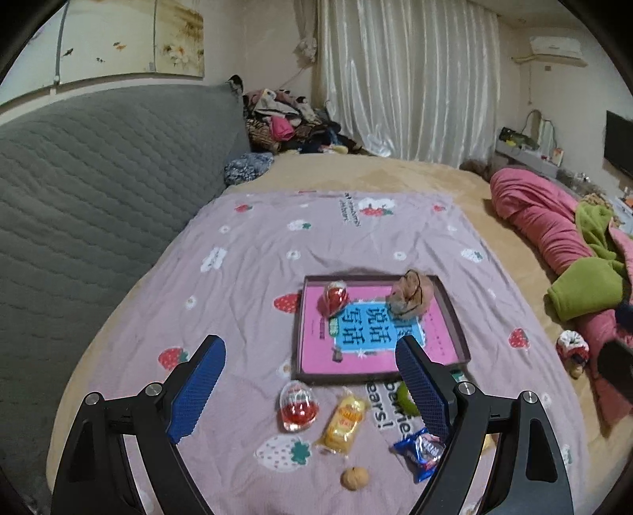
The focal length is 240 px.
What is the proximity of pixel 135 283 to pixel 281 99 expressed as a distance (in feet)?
6.054

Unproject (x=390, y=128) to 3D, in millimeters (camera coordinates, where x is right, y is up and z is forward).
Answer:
(812, 1486, 2158)

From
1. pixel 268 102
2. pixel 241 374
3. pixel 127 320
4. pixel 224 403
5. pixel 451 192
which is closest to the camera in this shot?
pixel 224 403

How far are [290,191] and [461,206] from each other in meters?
0.737

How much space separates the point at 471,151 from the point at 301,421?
327.2 centimetres

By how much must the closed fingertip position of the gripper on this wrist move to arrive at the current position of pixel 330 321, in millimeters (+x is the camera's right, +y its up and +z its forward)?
(36, -63, 340)

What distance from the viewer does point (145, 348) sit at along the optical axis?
387 millimetres

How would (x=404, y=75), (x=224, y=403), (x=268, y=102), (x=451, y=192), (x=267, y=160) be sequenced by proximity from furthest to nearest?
(x=404, y=75) > (x=268, y=102) > (x=267, y=160) > (x=451, y=192) > (x=224, y=403)

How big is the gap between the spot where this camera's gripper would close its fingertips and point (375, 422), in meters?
0.279

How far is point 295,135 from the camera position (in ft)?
5.341

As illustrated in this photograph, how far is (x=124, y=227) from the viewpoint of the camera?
21.11 inches

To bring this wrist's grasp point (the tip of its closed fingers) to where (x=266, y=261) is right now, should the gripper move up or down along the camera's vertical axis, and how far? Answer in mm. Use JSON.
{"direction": "up", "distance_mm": 60}

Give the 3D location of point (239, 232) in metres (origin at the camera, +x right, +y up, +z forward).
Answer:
(-0.221, 0.117, 0.708)

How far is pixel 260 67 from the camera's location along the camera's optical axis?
1.881 m

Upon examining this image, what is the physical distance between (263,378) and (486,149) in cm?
341.6

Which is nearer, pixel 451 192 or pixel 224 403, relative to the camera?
pixel 224 403

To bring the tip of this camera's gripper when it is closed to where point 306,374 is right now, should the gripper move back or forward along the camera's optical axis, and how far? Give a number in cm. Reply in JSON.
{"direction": "forward", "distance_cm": 22.6}

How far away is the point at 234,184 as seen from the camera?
3.805 feet

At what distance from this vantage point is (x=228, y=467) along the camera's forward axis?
0.247m

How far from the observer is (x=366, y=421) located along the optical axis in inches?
12.31

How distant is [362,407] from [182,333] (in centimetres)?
35.9

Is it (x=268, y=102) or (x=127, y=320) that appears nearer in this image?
(x=127, y=320)

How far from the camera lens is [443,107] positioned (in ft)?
6.498

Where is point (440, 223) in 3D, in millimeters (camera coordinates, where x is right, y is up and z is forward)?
(436, 162, 742)

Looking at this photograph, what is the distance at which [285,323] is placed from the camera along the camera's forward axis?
46.6cm

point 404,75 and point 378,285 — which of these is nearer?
point 378,285

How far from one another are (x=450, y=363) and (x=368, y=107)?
2.493 metres
